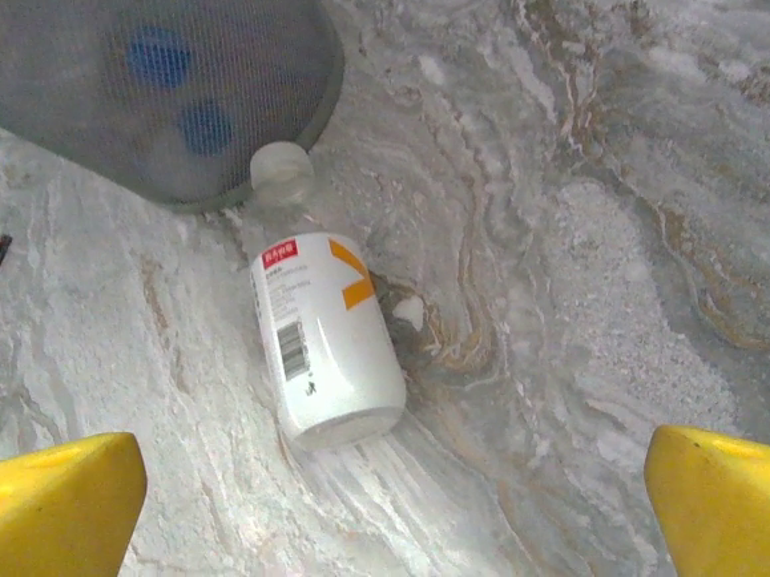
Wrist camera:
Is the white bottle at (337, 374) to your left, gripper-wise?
Yes.
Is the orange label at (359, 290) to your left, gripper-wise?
Yes.
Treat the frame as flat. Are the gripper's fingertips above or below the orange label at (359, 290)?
In the frame, the gripper's fingertips are below the orange label at (359, 290).
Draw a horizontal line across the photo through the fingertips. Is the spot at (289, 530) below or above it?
In the photo, the spot at (289, 530) is below the fingertips.
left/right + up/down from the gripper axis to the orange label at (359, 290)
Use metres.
Move 0.016 m left and 0.061 m down.
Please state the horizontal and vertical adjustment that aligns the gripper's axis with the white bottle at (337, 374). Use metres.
Go 0.025 m left and 0.080 m down.
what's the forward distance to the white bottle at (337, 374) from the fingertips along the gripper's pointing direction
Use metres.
Roughly 0.127 m ahead of the tips.
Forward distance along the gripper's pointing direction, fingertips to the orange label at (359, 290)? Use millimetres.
173 mm more.
